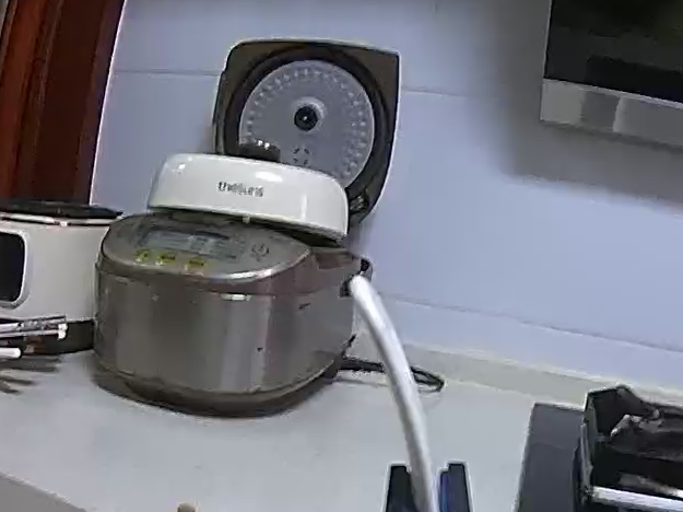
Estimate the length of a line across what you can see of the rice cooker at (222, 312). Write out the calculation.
Real span ≈ 24.9 cm
Edges: (209, 410), (244, 158)
Span in the image = √((244 − 209)² + (410 − 158)²) = 254 px
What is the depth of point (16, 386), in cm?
60.1
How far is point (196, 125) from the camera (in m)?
1.00
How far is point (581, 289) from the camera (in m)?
0.92
